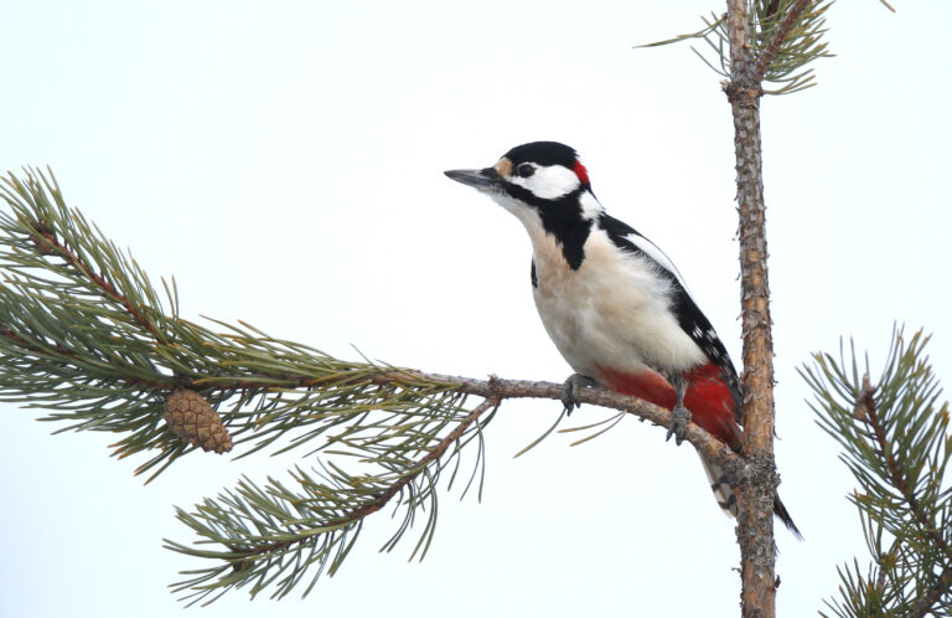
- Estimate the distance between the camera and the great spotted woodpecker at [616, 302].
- The camera sees the great spotted woodpecker at [616, 302] at a depth of 0.739 meters.
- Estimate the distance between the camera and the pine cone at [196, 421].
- The camera sees the pine cone at [196, 421] at a depth of 0.557 meters.
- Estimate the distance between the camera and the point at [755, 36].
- The camera sees the point at [755, 36] at a depth of 0.616 meters.
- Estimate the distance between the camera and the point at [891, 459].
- The camera sees the point at [891, 459] at a depth of 0.540 meters.
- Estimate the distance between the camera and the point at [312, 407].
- The camera sees the point at [312, 407] at a depth of 0.585 meters.
